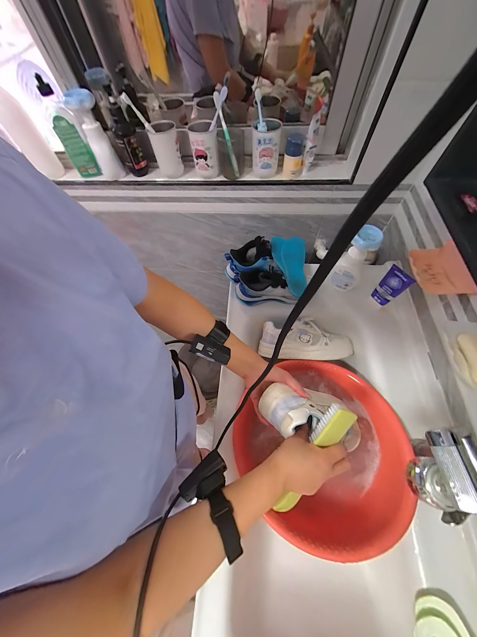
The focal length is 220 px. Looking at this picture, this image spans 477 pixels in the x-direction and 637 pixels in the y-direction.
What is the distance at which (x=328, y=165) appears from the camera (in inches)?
26.83

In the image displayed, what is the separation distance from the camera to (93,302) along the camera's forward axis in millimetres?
229

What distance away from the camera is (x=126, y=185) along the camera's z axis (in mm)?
703

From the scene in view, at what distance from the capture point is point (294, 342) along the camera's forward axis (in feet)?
1.943

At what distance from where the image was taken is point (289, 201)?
0.707 m

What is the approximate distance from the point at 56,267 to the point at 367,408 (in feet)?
2.078

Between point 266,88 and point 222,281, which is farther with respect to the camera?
point 266,88

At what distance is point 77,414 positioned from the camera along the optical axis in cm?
19.6

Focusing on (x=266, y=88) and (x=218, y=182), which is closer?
(x=218, y=182)

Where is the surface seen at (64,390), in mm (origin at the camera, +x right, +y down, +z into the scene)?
(-147, 60, 189)

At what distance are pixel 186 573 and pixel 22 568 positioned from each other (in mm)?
178

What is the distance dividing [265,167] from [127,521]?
78.1 centimetres

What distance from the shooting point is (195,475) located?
322mm

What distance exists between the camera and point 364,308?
63.4cm

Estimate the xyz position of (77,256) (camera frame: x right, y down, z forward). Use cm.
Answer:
(-15.4, -6.0, 21.4)

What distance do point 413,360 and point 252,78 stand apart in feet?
5.045

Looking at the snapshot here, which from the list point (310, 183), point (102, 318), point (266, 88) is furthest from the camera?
point (266, 88)

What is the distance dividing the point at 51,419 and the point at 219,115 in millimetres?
759

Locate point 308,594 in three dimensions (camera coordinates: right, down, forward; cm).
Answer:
(14.2, 55.8, 45.2)

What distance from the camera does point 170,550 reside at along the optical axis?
25.8 cm

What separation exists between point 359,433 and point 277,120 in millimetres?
802

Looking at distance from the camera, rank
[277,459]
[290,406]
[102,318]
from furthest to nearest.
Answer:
1. [290,406]
2. [277,459]
3. [102,318]

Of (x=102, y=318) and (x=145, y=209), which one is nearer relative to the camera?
(x=102, y=318)
